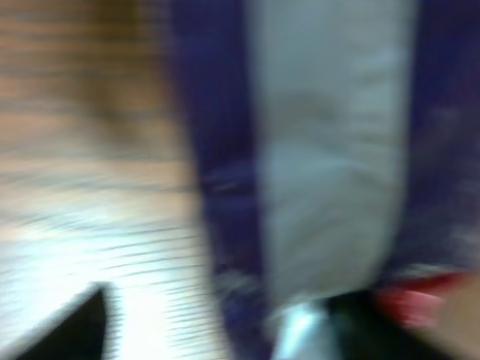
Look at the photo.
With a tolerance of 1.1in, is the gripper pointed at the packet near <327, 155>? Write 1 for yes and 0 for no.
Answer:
0
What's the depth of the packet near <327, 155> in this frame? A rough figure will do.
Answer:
around 7in
